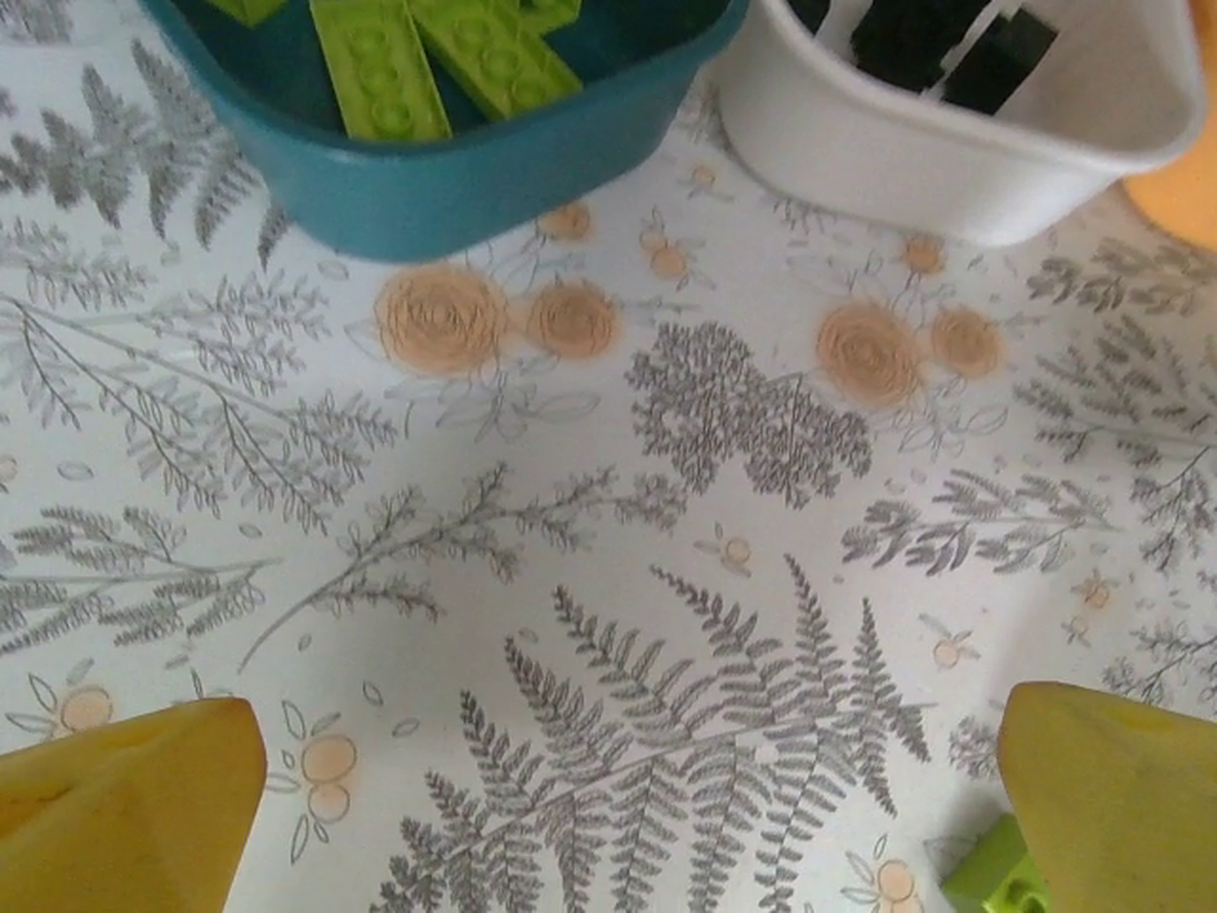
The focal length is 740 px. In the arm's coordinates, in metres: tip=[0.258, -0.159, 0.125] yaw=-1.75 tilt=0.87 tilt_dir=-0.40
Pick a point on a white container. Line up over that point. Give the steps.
White container: at (1113, 105)
Spot straight below the gripper: (525, 745)
Gap right in the picture ≈ 0.219 m
Gap up in the picture ≈ 0.232 m
Picture right, in the arm's axes = (cos(yaw), sin(yaw)) = (cos(-1.75), sin(-1.75)) = (-0.178, -0.984)
Picture up, in the arm's axes = (-sin(yaw), cos(yaw)) = (0.984, -0.178)
Move = gap right · picture right + gap up · picture up = 0.219 · (-0.178, -0.984) + 0.232 · (0.984, -0.178) = (0.189, -0.257) m
Goal = tip + move = (0.258, -0.159) + (0.189, -0.257) = (0.447, -0.416) m
Distance to move = √(0.189² + (-0.257)²) = 0.319 m
Lined up before the move (within 0.02 m)? 0.319 ≥ 0.02, so no
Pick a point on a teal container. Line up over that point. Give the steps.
Teal container: at (377, 200)
Spot straight below the gripper: (525, 745)
Gap right in the picture ≈ -0.048 m
Gap up in the picture ≈ 0.131 m
Picture right, in the arm's axes = (cos(yaw), sin(yaw)) = (cos(-1.75), sin(-1.75)) = (-0.178, -0.984)
Picture up, in the arm's axes = (-sin(yaw), cos(yaw)) = (0.984, -0.178)
Move = gap right · picture right + gap up · picture up = -0.048 · (-0.178, -0.984) + 0.131 · (0.984, -0.178) = (0.137, 0.024) m
Goal = tip + move = (0.258, -0.159) + (0.137, 0.024) = (0.395, -0.135) m
Distance to move = √(0.137² + 0.024²) = 0.139 m
Lined up before the move (within 0.02 m)? 0.139 ≥ 0.02, so no
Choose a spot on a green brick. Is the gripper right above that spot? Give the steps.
Green brick: at (501, 61)
Spot straight below the gripper: (525, 745)
Gap right in the picture ≈ -0.018 m
Gap up in the picture ≈ 0.219 m
Picture right, in the arm's axes = (cos(yaw), sin(yaw)) = (cos(-1.75), sin(-1.75)) = (-0.178, -0.984)
Picture up, in the arm's axes = (-sin(yaw), cos(yaw)) = (0.984, -0.178)
Move = gap right · picture right + gap up · picture up = -0.018 · (-0.178, -0.984) + 0.219 · (0.984, -0.178) = (0.219, -0.021) m
Goal = tip + move = (0.258, -0.159) + (0.219, -0.021) = (0.477, -0.180) m
Distance to move = √(0.219² + (-0.021)²) = 0.220 m
Lined up (within 0.02 m)? 0.220 ≥ 0.02, so no
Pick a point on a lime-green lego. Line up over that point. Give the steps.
Lime-green lego: at (386, 94)
Spot straight below the gripper: (525, 745)
Gap right in the picture ≈ -0.054 m
Gap up in the picture ≈ 0.195 m
Picture right, in the arm's axes = (cos(yaw), sin(yaw)) = (cos(-1.75), sin(-1.75)) = (-0.178, -0.984)
Picture up, in the arm's axes = (-sin(yaw), cos(yaw)) = (0.984, -0.178)
Move = gap right · picture right + gap up · picture up = -0.054 · (-0.178, -0.984) + 0.195 · (0.984, -0.178) = (0.201, 0.018) m
Goal = tip + move = (0.258, -0.159) + (0.201, 0.018) = (0.459, -0.141) m
Distance to move = √(0.201² + 0.018²) = 0.202 m
Lined up before the move (within 0.02 m)? 0.202 ≥ 0.02, so no
